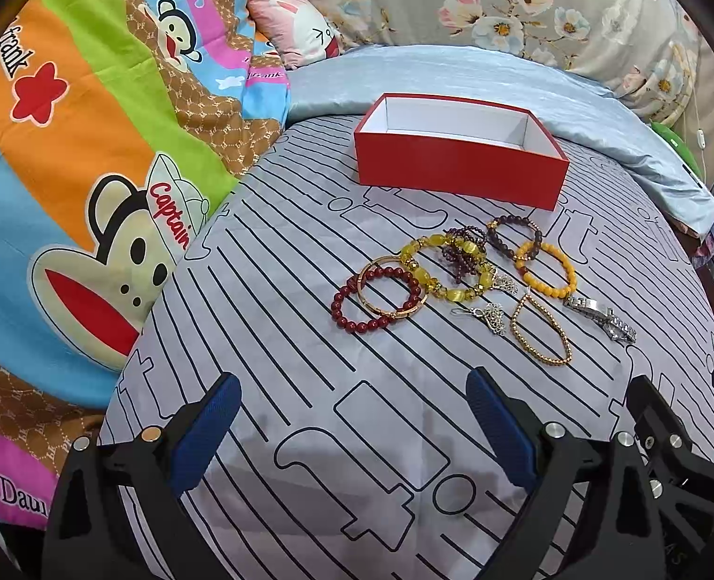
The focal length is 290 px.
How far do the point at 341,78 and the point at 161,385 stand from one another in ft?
2.293

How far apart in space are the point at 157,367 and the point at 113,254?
0.364ft

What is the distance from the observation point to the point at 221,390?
9.6cm

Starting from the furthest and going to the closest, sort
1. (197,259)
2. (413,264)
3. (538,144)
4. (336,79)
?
1. (336,79)
2. (538,144)
3. (197,259)
4. (413,264)

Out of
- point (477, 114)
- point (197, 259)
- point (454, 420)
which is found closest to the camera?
point (454, 420)

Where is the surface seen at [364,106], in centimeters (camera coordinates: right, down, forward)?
(1.5, -32.6, 44.0)

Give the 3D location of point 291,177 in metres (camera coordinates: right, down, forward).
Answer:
(-0.082, -0.140, 0.336)

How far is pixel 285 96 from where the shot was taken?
18.54 inches

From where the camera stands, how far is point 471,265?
22.3 cm

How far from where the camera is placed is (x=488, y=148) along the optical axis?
9.17 inches

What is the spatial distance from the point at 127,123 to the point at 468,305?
1.207 ft

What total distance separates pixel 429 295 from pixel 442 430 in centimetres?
10.2

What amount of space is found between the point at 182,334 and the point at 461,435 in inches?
8.87

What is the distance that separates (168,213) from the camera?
25.8 cm

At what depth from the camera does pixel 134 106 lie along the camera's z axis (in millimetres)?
195

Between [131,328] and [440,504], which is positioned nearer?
[440,504]

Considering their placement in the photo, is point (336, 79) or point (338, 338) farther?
point (336, 79)

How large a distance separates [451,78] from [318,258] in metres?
0.616

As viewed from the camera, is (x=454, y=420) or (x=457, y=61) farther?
(x=457, y=61)

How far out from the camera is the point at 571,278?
0.674 feet

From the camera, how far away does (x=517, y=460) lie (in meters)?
0.065

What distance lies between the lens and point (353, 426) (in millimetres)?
163

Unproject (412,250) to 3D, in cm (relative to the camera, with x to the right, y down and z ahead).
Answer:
(4.6, -3.4, 23.9)
